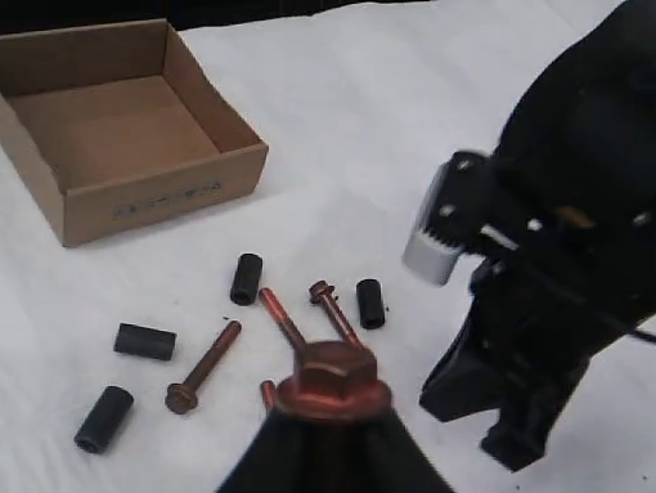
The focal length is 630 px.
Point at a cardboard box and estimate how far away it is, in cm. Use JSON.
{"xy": [126, 200], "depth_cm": 40.2}
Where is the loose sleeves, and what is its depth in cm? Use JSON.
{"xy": [145, 343], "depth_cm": 37.4}
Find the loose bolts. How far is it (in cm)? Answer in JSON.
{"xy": [205, 367], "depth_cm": 38.3}
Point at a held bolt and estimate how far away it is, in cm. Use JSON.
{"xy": [329, 381], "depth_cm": 10.2}
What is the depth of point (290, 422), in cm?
10.4
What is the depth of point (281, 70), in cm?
61.3
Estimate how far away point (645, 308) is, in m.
0.249
